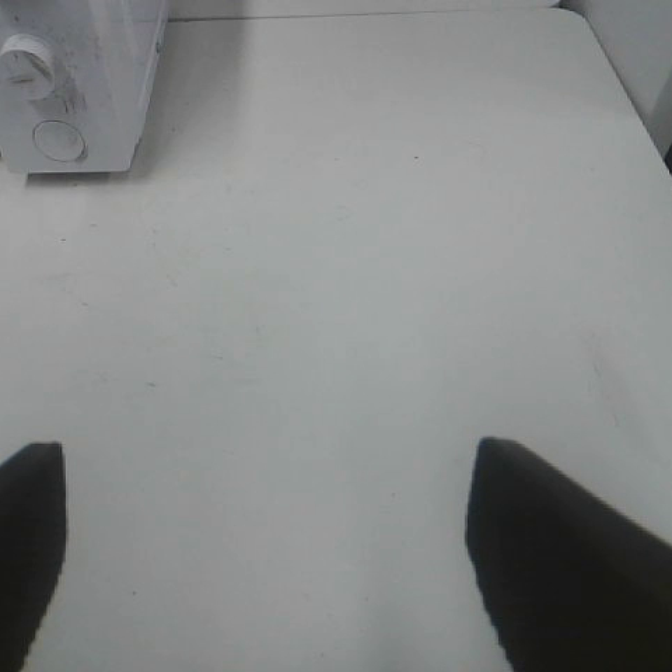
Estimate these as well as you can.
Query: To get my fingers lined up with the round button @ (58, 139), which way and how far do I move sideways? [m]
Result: Left: 0.140 m.
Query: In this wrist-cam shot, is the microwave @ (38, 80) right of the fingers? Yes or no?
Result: No.
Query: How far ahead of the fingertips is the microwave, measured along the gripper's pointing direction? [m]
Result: 0.367 m.
